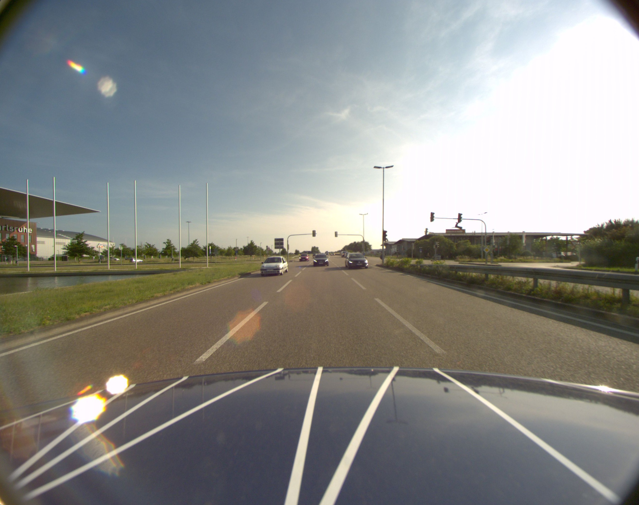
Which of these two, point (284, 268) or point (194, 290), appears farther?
point (284, 268)

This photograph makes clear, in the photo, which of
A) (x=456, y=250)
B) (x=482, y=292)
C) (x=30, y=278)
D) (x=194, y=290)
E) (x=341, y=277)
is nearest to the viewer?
(x=482, y=292)

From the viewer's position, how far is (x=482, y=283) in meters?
8.90

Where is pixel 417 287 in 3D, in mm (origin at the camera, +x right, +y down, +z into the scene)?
(4357, 1449, 10082)

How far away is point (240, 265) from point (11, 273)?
25.9 metres

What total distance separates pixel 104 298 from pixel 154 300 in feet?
16.7

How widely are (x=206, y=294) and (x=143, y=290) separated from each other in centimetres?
623

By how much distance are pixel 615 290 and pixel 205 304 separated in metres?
10.9

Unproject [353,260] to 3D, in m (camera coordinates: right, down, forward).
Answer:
(3.28, 0.51, 22.27)

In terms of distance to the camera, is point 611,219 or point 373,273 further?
point 611,219

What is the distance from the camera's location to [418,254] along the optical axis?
204ft

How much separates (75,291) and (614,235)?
4975 centimetres

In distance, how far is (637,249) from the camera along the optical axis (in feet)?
70.9

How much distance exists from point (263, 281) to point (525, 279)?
1216cm

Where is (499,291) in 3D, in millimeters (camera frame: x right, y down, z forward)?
(6050, 1216, 7586)

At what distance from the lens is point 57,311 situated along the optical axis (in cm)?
843

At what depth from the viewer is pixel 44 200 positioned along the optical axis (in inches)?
2990

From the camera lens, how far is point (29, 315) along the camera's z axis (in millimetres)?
7964

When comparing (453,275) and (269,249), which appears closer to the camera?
(453,275)

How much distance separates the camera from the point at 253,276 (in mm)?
17756

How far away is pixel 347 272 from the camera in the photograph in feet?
59.8

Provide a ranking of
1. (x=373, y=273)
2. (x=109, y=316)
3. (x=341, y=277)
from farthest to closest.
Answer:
1. (x=373, y=273)
2. (x=341, y=277)
3. (x=109, y=316)

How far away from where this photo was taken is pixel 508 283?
789cm
